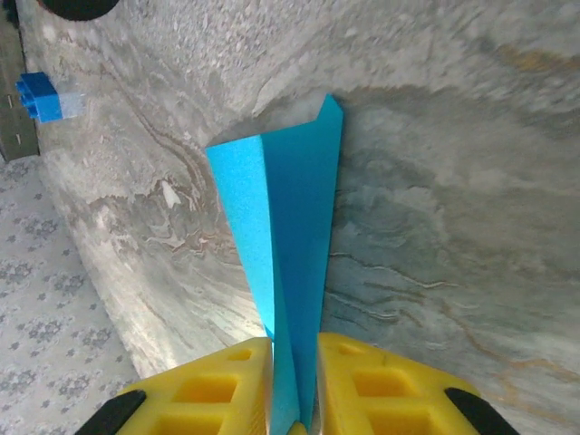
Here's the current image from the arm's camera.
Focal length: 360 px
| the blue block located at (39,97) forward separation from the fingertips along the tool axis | 26.1 cm |
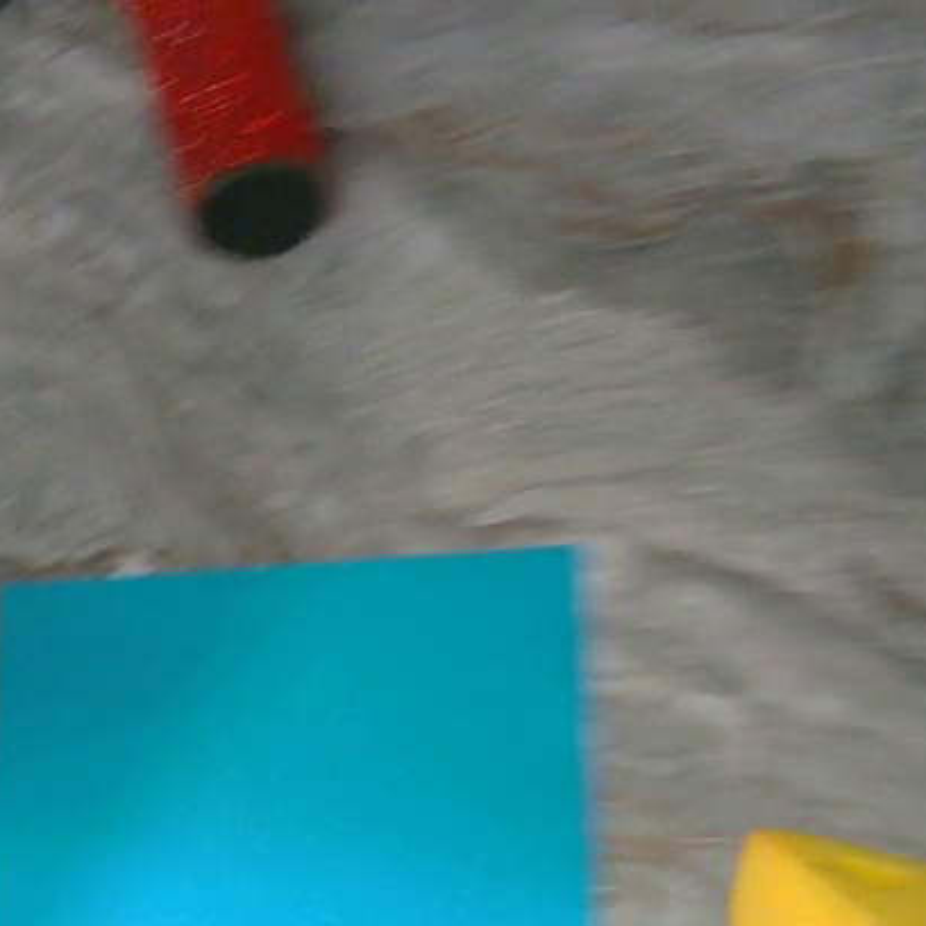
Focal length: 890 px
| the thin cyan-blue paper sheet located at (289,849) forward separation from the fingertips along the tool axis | 10.4 cm |
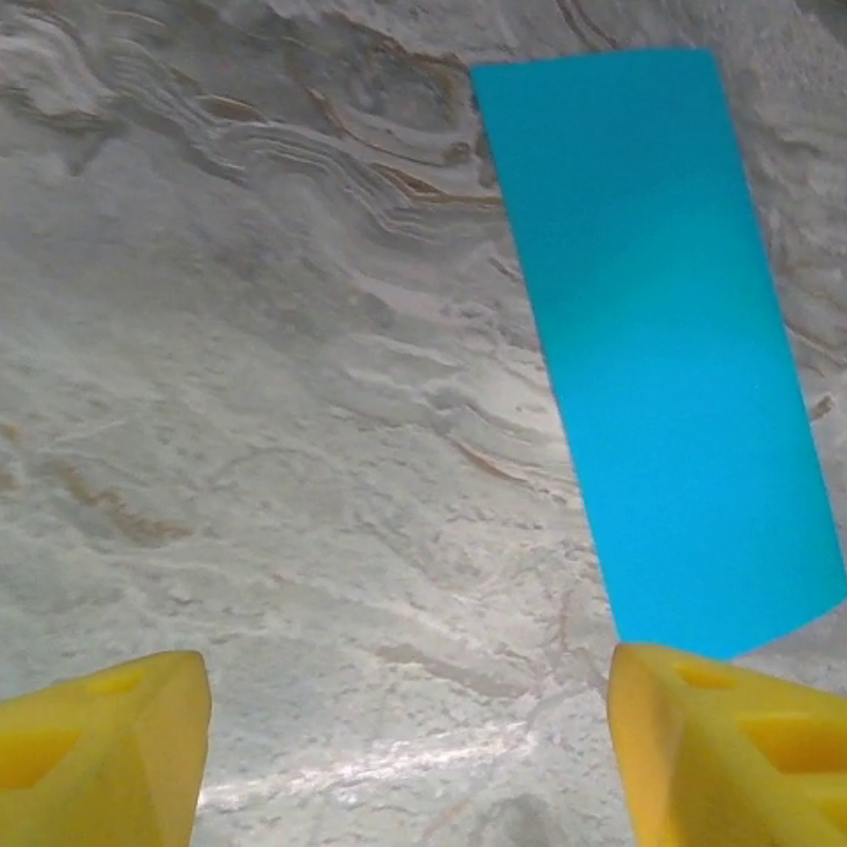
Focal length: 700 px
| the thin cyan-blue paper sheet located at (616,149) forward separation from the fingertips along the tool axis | 17.3 cm |
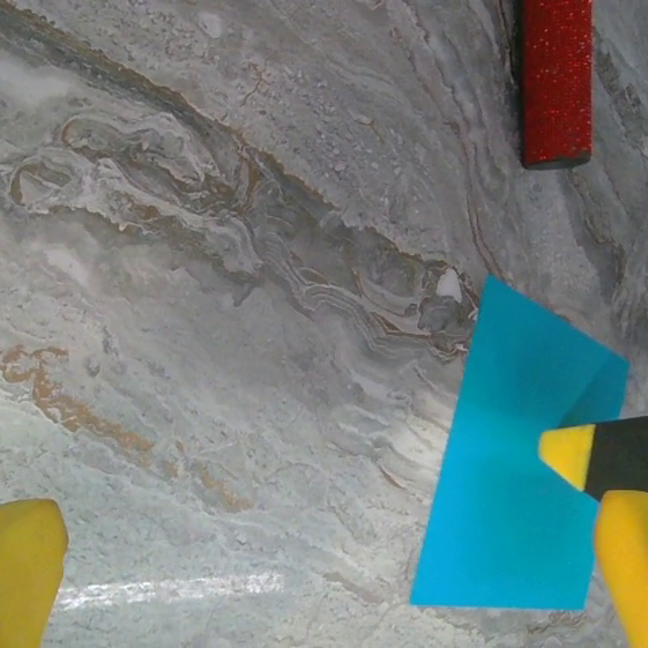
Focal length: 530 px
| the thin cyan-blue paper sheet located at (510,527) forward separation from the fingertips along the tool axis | 18.6 cm |
